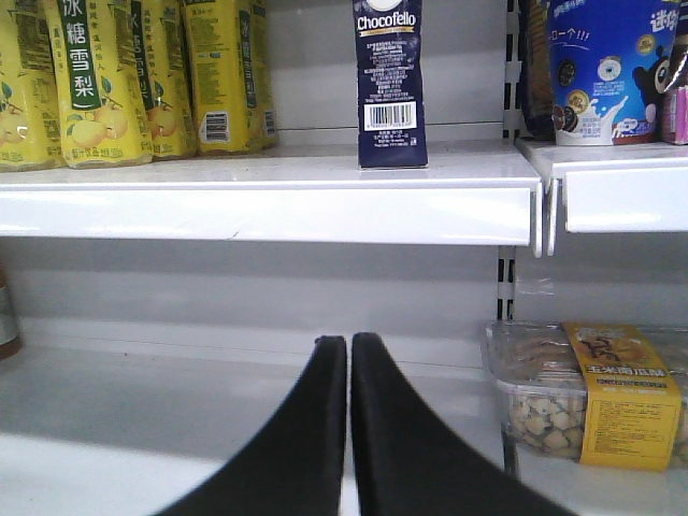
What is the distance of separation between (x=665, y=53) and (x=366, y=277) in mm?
400

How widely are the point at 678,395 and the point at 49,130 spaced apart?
566 millimetres

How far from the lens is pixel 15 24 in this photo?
0.42m

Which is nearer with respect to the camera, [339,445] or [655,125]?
[339,445]

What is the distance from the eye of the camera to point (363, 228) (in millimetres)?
276

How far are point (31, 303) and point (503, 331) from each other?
2.303 feet

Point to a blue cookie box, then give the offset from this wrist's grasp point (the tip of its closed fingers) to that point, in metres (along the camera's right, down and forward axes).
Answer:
(607, 70), offset (0.175, -0.144, 0.233)

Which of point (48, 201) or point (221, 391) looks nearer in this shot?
point (48, 201)

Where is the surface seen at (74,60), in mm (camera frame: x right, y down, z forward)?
(-206, -139, 409)

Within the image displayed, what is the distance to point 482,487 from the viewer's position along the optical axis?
64mm

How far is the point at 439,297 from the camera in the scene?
25.39 inches

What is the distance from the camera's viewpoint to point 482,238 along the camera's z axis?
0.26m

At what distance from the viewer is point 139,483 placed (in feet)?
1.69

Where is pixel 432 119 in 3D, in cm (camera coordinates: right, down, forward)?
(10.0, -13.7, 59.5)

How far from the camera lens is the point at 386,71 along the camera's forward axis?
1.022 ft

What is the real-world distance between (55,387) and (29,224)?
472 millimetres

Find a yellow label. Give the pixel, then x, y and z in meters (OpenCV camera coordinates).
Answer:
[629, 417], at (0.245, 0.151, 0.457)

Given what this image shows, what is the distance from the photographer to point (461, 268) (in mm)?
629

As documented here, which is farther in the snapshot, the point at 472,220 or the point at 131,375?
the point at 131,375
